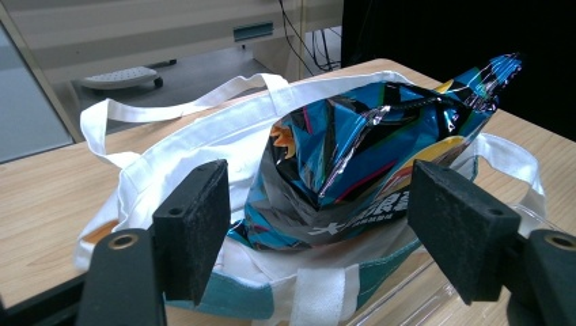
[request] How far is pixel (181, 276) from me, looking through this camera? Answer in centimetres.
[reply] 7.1 cm
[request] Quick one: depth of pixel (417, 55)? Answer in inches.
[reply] 55.6 in
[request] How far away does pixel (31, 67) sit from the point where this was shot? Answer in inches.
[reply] 42.7 in
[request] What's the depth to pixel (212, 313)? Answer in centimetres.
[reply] 15.7 cm
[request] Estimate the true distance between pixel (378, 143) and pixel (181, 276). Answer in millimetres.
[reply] 97 mm
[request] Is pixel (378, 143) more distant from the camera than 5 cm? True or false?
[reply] true
